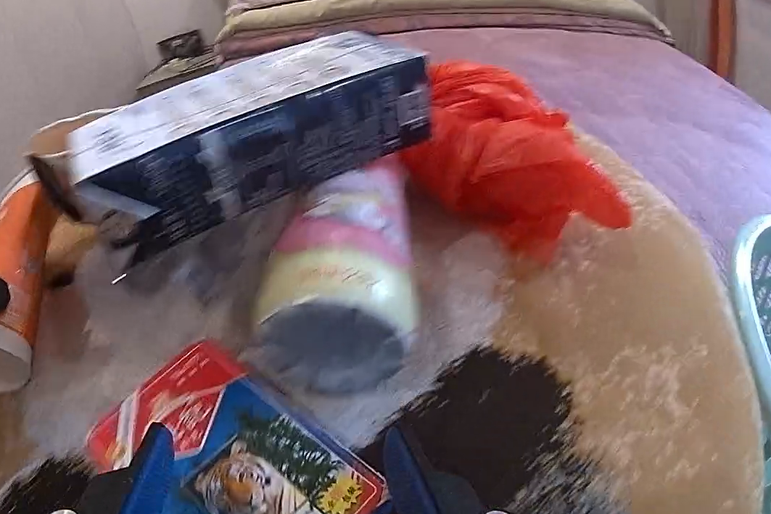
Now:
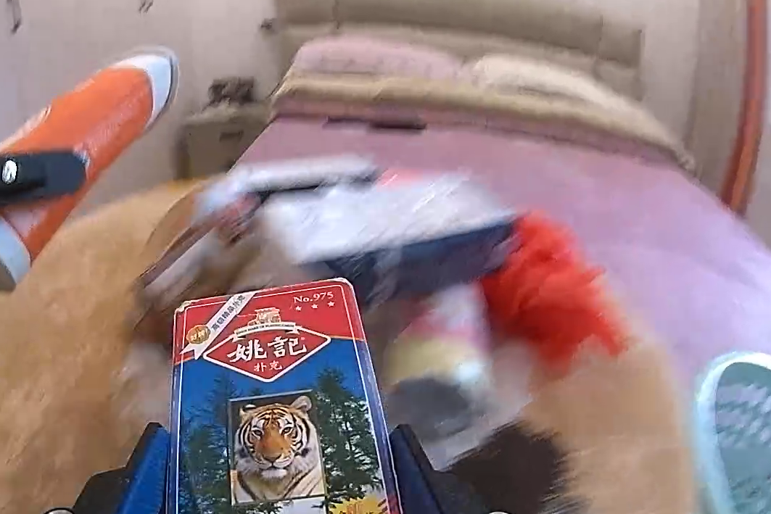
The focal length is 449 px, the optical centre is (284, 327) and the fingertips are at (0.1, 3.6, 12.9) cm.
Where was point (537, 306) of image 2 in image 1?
[492, 177]
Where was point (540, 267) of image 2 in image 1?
[486, 123]
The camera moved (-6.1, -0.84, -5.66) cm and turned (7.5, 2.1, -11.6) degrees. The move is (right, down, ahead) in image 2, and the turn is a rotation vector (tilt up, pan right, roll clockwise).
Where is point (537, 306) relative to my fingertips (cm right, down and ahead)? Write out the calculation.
Match in image 1: (492, 177)
Lens distortion: too large to triangulate
Depth ≈ 23.3 cm
Right of the camera ≈ 14.9 cm
Down from the camera ≈ -1.3 cm
From the fingertips = (right, down, depth) − fingertips = (14.9, -1.3, 23.3) − (0.1, 3.6, 12.9) = (14.8, -4.9, 10.4) cm
Would closing now pinch that exact spot? no
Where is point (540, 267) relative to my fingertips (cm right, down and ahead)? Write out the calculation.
Match in image 1: (486, 123)
Lens distortion: too large to triangulate
Depth ≈ 23.6 cm
Right of the camera ≈ 15.4 cm
Down from the camera ≈ -3.6 cm
From the fingertips = (right, down, depth) − fingertips = (15.4, -3.6, 23.6) − (0.1, 3.6, 12.9) = (15.3, -7.2, 10.7) cm
Would closing now pinch that exact spot? no
